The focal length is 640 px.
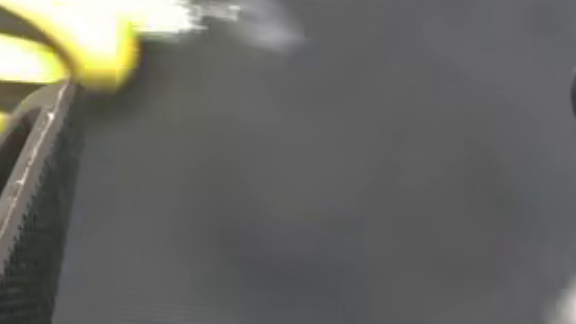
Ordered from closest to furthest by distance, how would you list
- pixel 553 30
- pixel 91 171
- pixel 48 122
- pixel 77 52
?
pixel 48 122 < pixel 77 52 < pixel 91 171 < pixel 553 30

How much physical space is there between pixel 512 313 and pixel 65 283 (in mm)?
184

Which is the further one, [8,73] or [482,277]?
[482,277]

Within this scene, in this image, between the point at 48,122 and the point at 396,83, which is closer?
the point at 48,122

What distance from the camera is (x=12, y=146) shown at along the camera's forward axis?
93mm

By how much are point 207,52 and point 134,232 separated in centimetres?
7.3

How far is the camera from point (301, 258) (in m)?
0.247

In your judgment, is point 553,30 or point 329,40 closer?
point 329,40

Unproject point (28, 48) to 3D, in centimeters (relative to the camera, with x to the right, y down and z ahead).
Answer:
(-7.9, -3.5, 18.7)

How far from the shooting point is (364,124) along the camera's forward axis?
0.258 meters

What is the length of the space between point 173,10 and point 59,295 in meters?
0.111

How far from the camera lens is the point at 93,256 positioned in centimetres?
22.0

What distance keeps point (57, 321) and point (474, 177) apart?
176mm

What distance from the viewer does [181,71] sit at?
0.769ft

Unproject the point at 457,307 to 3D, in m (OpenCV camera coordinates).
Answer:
(0.069, 0.060, 0.269)

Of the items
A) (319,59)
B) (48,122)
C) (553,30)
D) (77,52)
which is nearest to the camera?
(48,122)

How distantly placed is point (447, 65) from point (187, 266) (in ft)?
0.445

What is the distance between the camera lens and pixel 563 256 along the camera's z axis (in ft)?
0.945

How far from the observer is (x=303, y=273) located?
0.809 ft

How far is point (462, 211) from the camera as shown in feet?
0.892

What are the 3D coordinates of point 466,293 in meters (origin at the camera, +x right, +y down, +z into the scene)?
(0.074, 0.055, 0.271)

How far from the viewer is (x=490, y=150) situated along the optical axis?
277 mm

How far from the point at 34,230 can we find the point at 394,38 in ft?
0.671
